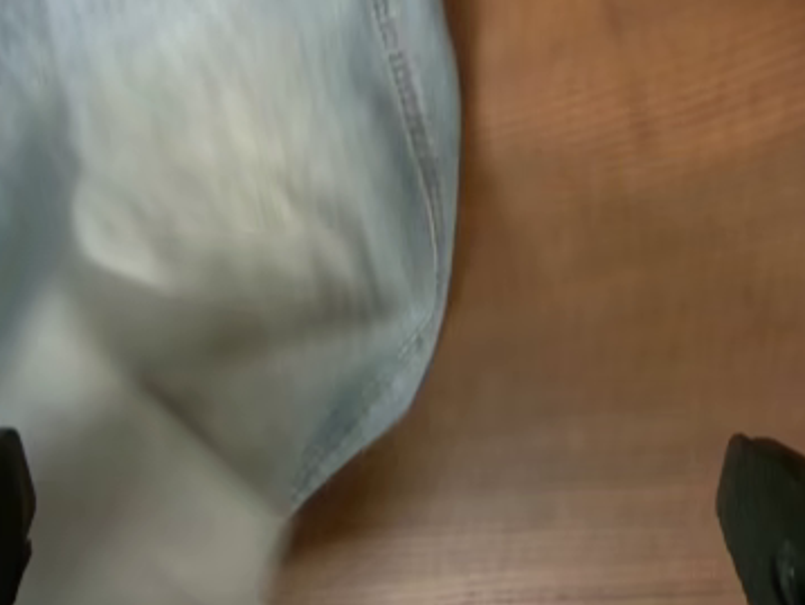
- What's the horizontal offset of the denim shorts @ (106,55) from the tool tip in this view in cm? Round it.
= left 13
- Robot, how far forward along the gripper's axis is the denim shorts from your fingertips in cm? Round it. Digits only.
= 25
